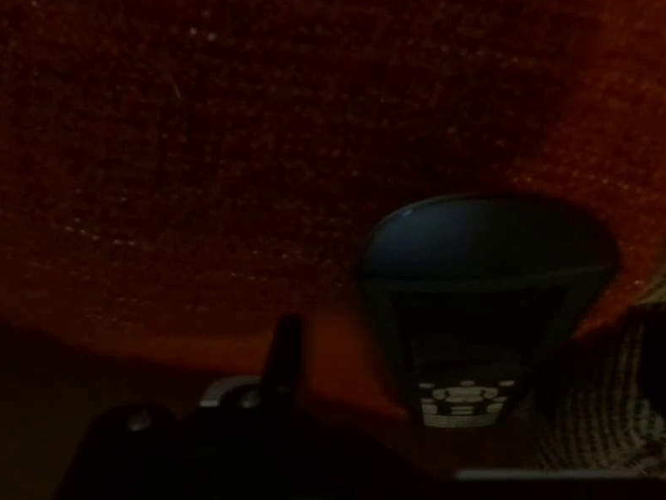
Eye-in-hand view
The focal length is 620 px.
distance the spot at <296, 100> to the orange-red blanket at <240, 124>: 16 mm.
the orange-red blanket at <240, 124> camera distance: 161 mm.
camera-nearest of the spot at <394, 9> and the spot at <344, 287>: The spot at <394, 9>.
relative depth the spot at <629, 418> wrt the spot at <500, 209>: 72 mm.
direct distance the spot at <500, 209>–the spot at <394, 9>: 54 mm.
